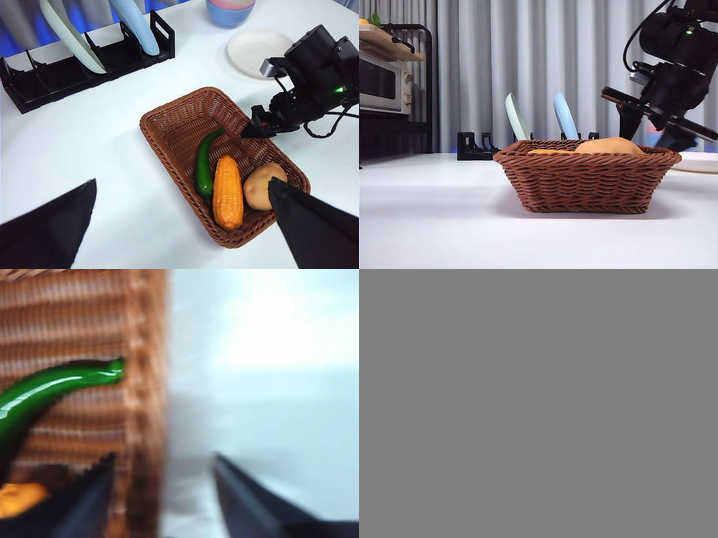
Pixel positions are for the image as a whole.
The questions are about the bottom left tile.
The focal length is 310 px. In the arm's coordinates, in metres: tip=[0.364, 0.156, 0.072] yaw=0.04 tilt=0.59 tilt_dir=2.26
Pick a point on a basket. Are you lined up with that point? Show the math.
Basket: at (142, 374)
Going straight down, the gripper lands at: (201, 463)
Error right in the picture ≈ -0.008 m
Error up in the picture ≈ 0.040 m
Picture right, in the arm's axes = (cos(yaw), sin(yaw)) = (cos(0.04), sin(0.04)) = (0.999, 0.040)
Picture up, in the arm's axes = (-sin(yaw), cos(yaw)) = (-0.040, 0.999)
Move = error right × picture right + error up × picture up = -0.008 × (0.999, 0.040) + 0.040 × (-0.040, 0.999) = (-0.010, 0.040) m
Goal = tip + move = (0.364, 0.156) + (-0.010, 0.040) = (0.354, 0.196) m
Distance to move = √((-0.010)² + 0.040²) = 0.041 m
Lined up (within 0.02 m)? 0.041 ≥ 0.02, so no
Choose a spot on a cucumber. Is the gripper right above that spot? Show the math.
Cucumber: at (16, 416)
Going straight down, the gripper lands at: (201, 463)
Error right in the picture ≈ -0.094 m
Error up in the picture ≈ 0.025 m
Picture right, in the arm's axes = (cos(yaw), sin(yaw)) = (cos(0.04), sin(0.04)) = (0.999, 0.040)
Picture up, in the arm's axes = (-sin(yaw), cos(yaw)) = (-0.040, 0.999)
Move = error right × picture right + error up × picture up = -0.094 × (0.999, 0.040) + 0.025 × (-0.040, 0.999) = (-0.095, 0.021) m
Goal = tip + move = (0.364, 0.156) + (-0.095, 0.021) = (0.269, 0.177) m
Distance to move = √((-0.095)² + 0.021²) = 0.097 m
Lined up (within 0.02 m)? 0.097 ≥ 0.02, so no
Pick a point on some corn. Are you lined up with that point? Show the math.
Corn: at (8, 500)
Going straight down, the gripper lands at: (201, 463)
Error right in the picture ≈ -0.089 m
Error up in the picture ≈ -0.019 m
Picture right, in the arm's axes = (cos(yaw), sin(yaw)) = (cos(0.04), sin(0.04)) = (0.999, 0.040)
Picture up, in the arm's axes = (-sin(yaw), cos(yaw)) = (-0.040, 0.999)
Move = error right × picture right + error up × picture up = -0.089 × (0.999, 0.040) + (-0.019) × (-0.040, 0.999) = (-0.088, -0.023) m
Goal = tip + move = (0.364, 0.156) + (-0.088, -0.023) = (0.276, 0.133) m
Distance to move = √((-0.088)² + (-0.023)²) = 0.091 m
Lined up (within 0.02 m)? 0.091 ≥ 0.02, so no
